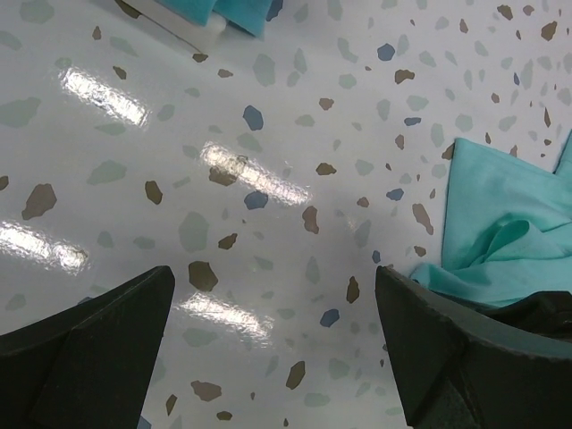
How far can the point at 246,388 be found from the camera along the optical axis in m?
0.227

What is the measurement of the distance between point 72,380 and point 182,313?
13.2 cm

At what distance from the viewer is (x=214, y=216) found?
0.212 metres

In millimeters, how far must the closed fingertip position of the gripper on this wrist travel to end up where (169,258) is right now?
85

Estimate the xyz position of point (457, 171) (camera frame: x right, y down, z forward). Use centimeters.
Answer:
(13.5, -3.8, 28.3)

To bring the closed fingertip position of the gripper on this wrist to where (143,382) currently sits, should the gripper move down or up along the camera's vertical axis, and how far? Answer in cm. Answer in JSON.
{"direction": "down", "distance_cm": 3.2}

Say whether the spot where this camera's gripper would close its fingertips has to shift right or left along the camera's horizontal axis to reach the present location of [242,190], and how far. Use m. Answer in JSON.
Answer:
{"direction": "left", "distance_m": 0.023}

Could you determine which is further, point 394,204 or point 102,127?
point 394,204

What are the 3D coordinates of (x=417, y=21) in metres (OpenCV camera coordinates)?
(0.095, -0.147, 0.260)

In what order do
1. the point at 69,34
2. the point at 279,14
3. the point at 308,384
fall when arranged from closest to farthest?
the point at 69,34
the point at 279,14
the point at 308,384

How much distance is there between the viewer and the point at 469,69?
0.283 metres

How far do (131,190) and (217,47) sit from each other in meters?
0.098

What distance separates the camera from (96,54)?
18.3 centimetres

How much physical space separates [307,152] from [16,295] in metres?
0.182

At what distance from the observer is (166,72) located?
197mm

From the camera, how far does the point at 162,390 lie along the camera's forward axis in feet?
0.679

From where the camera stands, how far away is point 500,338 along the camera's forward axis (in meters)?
0.074

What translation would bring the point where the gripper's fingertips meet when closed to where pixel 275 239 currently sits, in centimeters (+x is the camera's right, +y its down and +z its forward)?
(-0.2, -1.0, 8.0)

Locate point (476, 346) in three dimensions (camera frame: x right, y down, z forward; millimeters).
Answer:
(38, 26, 71)

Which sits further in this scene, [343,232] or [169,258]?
[343,232]

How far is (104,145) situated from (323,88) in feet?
0.461

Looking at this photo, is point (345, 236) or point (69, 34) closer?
point (69, 34)

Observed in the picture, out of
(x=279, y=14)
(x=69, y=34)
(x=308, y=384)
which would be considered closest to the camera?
(x=69, y=34)

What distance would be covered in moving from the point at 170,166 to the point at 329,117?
0.110 m

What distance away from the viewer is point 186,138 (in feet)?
0.667

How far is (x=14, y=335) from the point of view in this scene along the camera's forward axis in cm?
8.0

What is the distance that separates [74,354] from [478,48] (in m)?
0.337
